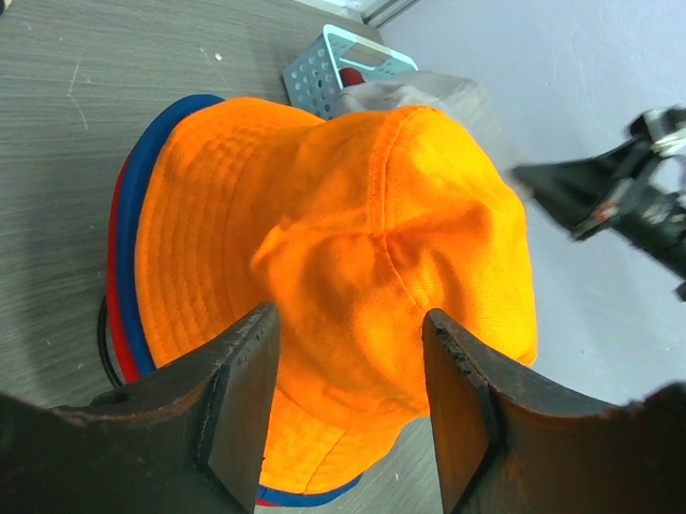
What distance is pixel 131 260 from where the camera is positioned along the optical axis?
0.238 metres

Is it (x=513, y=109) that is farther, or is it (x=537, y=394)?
(x=513, y=109)

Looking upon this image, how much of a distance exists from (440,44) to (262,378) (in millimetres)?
768

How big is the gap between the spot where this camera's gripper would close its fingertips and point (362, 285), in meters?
0.043

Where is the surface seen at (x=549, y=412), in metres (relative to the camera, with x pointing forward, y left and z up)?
(0.061, -0.028, -0.021)

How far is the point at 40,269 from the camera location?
12.20 inches

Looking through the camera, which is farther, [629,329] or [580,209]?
[629,329]

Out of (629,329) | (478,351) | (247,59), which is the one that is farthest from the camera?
(629,329)

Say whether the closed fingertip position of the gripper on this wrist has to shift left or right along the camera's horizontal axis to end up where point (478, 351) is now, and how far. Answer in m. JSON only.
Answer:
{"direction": "right", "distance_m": 0.028}

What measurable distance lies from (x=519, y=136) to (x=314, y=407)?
63.5 centimetres

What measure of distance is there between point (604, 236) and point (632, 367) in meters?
0.214

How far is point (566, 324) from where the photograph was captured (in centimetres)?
74.7

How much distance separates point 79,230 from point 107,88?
12.8cm

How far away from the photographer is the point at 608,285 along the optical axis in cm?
69.8

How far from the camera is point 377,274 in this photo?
0.191 meters

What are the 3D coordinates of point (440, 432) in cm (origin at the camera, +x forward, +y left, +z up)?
(11.2, -2.4, -4.3)

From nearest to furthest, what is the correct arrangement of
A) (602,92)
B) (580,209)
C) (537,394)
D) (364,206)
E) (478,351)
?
(537,394)
(478,351)
(364,206)
(580,209)
(602,92)

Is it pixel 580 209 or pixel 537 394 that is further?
pixel 580 209

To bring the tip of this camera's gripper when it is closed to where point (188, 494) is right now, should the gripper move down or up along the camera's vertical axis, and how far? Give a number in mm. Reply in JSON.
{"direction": "down", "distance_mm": 17}

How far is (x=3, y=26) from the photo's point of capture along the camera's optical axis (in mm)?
334

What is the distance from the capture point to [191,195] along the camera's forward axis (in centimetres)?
23.7

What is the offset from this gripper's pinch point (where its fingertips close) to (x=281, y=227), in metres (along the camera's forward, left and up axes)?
(0.052, 0.028, 0.031)

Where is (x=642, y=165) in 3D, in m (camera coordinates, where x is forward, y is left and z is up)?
(0.416, -0.276, 0.084)

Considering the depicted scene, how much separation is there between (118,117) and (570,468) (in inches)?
16.41

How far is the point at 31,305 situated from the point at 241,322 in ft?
0.816

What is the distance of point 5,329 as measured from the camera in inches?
11.30

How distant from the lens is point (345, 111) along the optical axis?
1.586 ft
